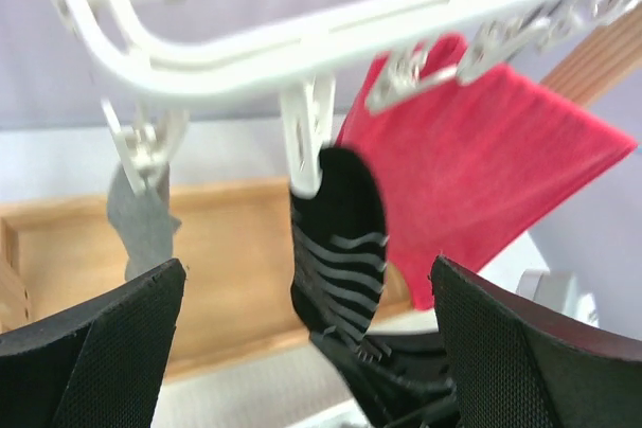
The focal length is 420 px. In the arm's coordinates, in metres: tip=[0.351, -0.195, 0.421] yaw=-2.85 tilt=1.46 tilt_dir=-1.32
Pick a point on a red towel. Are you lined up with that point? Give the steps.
Red towel: pixel (474, 161)
Spot straight below the gripper: (196, 413)
Error right in the image ≈ 0.228 m
Error up in the image ≈ 0.214 m
Image right, in the arm's axes = (cos(yaw), sin(yaw)) = (cos(-2.85), sin(-2.85)) = (-0.958, -0.287)
Image up, in the arm's axes = (-sin(yaw), cos(yaw)) = (0.287, -0.958)
Move = error right · image right + error up · image up = 0.228 · (-0.958, -0.287) + 0.214 · (0.287, -0.958) = (-0.157, -0.270) m
Goal = tip + move = (0.351, -0.195) + (-0.157, -0.270) = (0.194, -0.465) m
Length of the move = √((-0.157)² + (-0.270)²) = 0.312 m
Lined up (within 0.02 m)? 0.312 ≥ 0.02, so no
